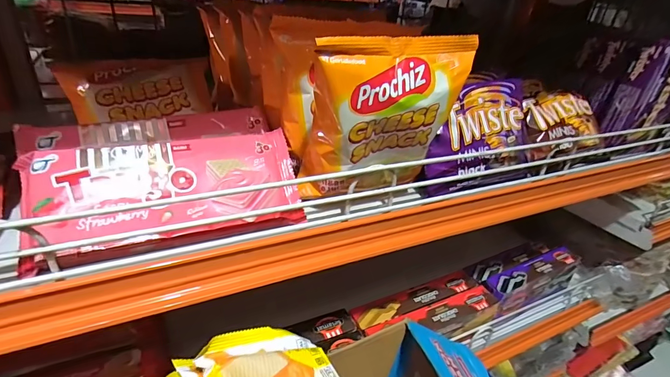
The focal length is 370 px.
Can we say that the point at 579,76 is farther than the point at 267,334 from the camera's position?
Yes

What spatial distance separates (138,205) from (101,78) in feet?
0.423

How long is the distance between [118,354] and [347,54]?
38.4 centimetres

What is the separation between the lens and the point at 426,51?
0.811 feet

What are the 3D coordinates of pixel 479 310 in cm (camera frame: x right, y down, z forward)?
(20.7, 17.4, 52.6)

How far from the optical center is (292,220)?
0.918 ft

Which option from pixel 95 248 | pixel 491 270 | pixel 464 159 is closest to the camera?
pixel 95 248

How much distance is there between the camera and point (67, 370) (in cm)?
36.2

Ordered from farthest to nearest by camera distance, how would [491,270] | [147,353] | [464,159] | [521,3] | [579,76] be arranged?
[521,3], [491,270], [579,76], [147,353], [464,159]

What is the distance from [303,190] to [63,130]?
17.3 cm

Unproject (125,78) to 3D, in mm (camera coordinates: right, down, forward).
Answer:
(-173, -91, 303)

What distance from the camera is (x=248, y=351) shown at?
25.6 centimetres

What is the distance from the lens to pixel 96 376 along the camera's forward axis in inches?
14.27

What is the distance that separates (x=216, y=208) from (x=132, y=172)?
60 mm

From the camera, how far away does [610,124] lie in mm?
464

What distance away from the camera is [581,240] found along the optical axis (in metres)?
0.767

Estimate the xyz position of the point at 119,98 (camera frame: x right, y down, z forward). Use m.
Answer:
(-0.172, -0.072, 0.295)

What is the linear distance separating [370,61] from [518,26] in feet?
2.364

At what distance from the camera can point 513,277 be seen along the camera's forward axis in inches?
22.85

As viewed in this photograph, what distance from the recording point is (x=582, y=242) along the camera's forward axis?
770 millimetres

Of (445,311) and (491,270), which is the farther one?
(491,270)

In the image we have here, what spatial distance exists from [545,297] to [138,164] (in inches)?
27.18

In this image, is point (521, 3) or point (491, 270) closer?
point (491, 270)
